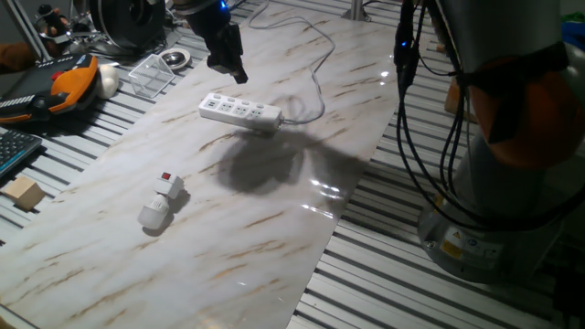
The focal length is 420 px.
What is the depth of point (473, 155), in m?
0.684
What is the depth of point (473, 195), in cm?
67.0
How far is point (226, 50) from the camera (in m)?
0.780
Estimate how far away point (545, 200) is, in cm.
65.8
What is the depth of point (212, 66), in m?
0.763
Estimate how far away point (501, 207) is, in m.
0.652
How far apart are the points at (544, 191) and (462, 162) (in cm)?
12.7
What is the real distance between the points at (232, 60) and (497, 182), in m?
0.508
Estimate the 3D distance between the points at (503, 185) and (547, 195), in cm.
7.4
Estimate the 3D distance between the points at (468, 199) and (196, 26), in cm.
54.3
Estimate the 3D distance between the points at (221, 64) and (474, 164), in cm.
46.6
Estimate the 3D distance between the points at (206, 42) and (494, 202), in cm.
55.2
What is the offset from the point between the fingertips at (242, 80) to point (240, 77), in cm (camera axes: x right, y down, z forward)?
-0.1, -0.3, -2.1
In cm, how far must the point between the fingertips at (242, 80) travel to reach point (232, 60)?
6.2
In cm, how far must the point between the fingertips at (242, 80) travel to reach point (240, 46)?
6.8
